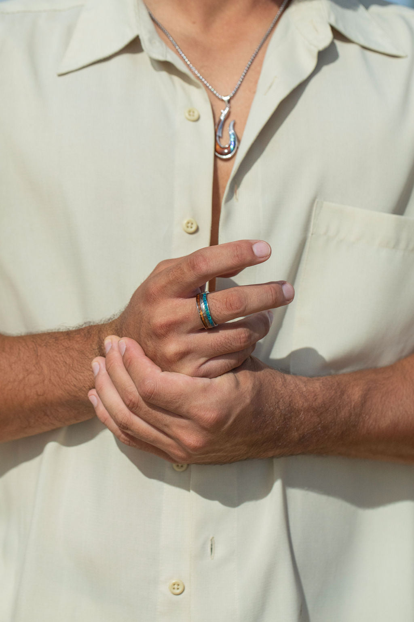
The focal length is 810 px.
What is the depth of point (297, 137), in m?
0.58
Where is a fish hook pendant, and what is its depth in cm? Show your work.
Pixel: (232, 136)
Opposite edges: (225, 98), (226, 159)
Span in the image = sqrt((226 - 225)**2 + (159 - 98)**2) = 61 px
True span ~ 4.4 cm
Distance = focal length * true span / span in the image = 810 * 4.4 / 61 = 58.4 cm
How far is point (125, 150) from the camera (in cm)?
56.8
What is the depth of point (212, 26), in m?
0.62
